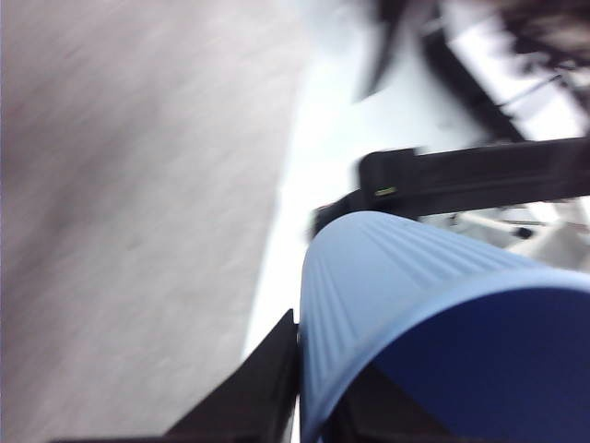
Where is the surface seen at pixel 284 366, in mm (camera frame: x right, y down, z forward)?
(-5, 31, 90)

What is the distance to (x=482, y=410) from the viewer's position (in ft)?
0.436

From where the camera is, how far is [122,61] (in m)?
0.422

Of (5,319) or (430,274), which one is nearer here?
(430,274)

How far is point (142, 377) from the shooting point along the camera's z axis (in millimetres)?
309

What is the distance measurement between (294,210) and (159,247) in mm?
190

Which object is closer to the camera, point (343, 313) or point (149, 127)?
point (343, 313)

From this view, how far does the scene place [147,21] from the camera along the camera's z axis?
1.540 feet

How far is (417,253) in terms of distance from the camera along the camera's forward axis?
9.8cm

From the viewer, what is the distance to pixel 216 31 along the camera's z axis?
0.563 metres

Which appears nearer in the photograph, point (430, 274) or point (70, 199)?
point (430, 274)

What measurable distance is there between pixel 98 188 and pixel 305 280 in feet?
0.900

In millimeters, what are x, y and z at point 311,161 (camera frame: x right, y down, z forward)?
(6, -82, 585)

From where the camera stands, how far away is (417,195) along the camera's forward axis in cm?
41.3

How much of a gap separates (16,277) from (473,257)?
11.88 inches

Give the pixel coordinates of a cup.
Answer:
[414,324]

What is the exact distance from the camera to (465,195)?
0.416 metres

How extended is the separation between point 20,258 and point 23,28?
207mm
